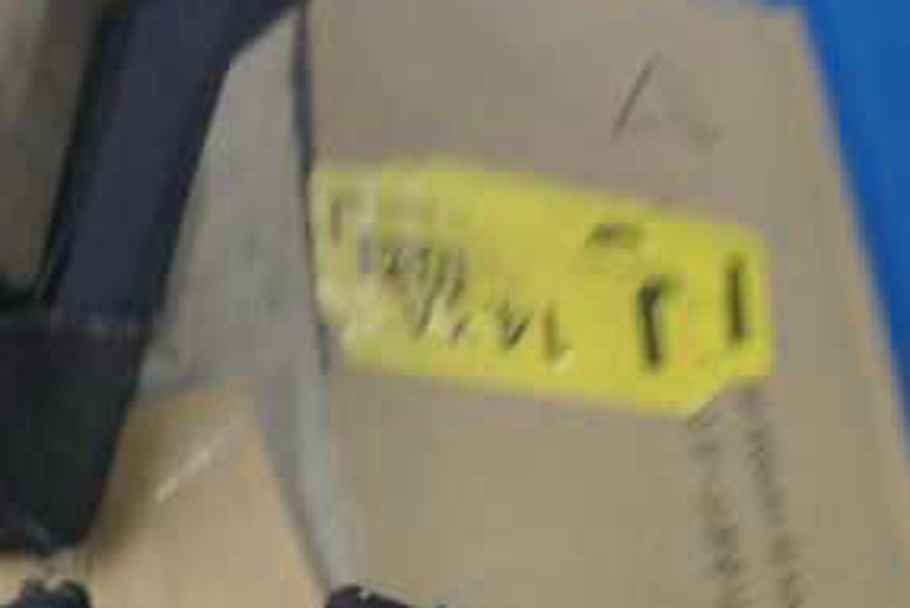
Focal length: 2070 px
the yellow sticker length estimate = 6.2 cm.
